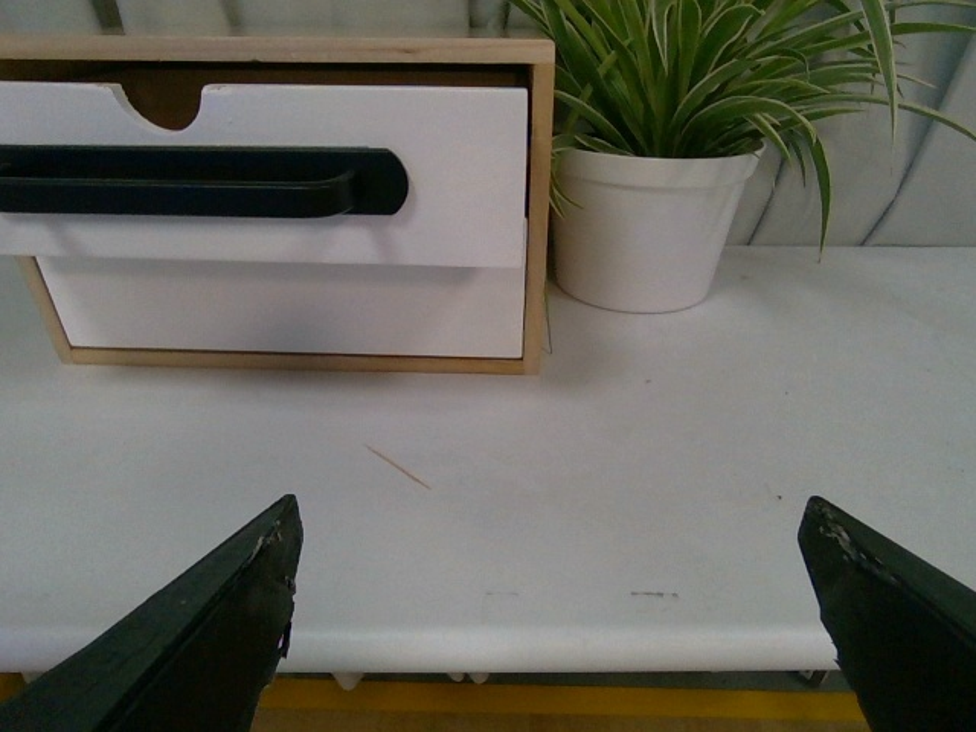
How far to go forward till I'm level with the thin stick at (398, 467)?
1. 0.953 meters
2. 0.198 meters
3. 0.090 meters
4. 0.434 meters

2

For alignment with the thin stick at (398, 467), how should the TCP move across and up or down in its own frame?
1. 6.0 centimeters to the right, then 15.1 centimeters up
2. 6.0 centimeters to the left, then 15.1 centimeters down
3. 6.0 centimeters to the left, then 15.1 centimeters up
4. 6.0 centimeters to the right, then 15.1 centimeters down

2

